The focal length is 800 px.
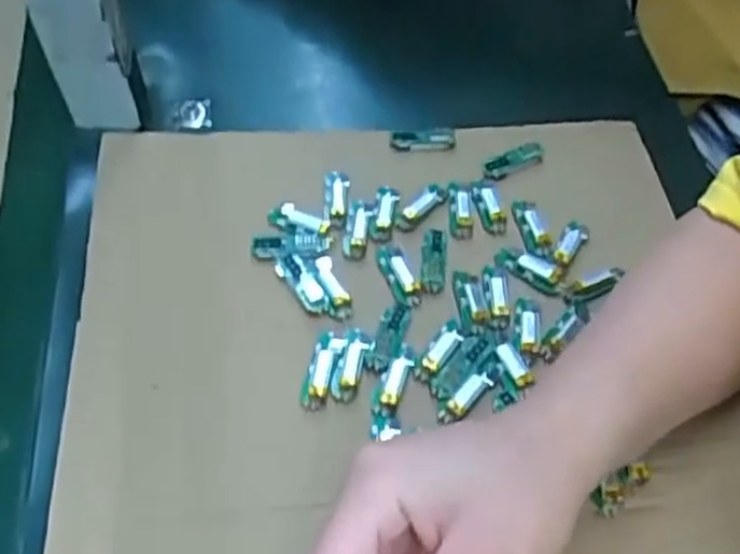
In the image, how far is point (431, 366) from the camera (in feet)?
1.355

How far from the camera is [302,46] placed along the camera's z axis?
0.610m

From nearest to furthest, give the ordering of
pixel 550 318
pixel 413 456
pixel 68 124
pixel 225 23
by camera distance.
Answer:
pixel 413 456, pixel 550 318, pixel 68 124, pixel 225 23

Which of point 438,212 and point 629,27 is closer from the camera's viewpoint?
point 438,212

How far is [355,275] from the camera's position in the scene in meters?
0.452

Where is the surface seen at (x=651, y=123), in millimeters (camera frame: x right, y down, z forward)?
(233, -128, 654)

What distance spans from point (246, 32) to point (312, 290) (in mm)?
251

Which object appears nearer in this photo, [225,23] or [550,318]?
[550,318]

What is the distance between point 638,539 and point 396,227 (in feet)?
0.700

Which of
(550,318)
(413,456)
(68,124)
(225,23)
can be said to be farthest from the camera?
(225,23)

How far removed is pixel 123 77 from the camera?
482 millimetres

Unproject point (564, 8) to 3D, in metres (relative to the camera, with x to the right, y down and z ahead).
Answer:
(0.149, -0.206, 0.605)

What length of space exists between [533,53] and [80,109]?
0.336 metres

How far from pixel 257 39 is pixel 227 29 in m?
0.024

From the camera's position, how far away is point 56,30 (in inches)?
17.72

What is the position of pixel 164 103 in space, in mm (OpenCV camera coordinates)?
(-136, -115, 535)

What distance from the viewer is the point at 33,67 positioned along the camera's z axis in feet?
1.535

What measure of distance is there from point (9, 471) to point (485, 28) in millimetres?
453

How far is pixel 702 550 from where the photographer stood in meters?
0.368

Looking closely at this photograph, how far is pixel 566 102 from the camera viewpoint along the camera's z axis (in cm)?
62.5

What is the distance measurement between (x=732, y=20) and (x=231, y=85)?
38.5cm

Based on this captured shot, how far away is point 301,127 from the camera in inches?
21.33

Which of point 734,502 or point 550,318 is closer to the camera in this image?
point 734,502
